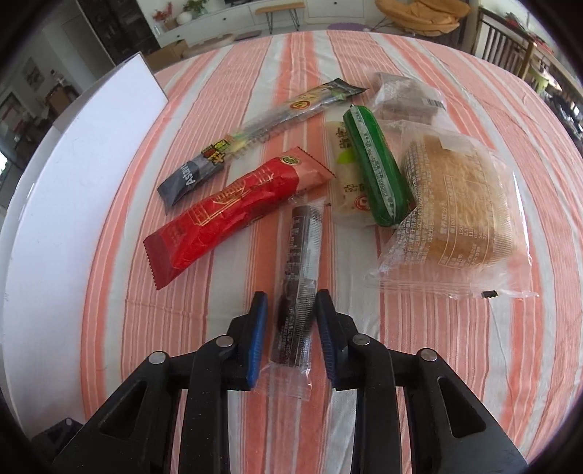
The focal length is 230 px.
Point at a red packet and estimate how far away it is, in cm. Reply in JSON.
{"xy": [251, 196], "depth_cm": 13.1}
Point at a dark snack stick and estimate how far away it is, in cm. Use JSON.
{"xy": [282, 117], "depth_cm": 17.1}
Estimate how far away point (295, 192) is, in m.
0.142
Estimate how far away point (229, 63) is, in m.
0.274
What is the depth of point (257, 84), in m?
0.224
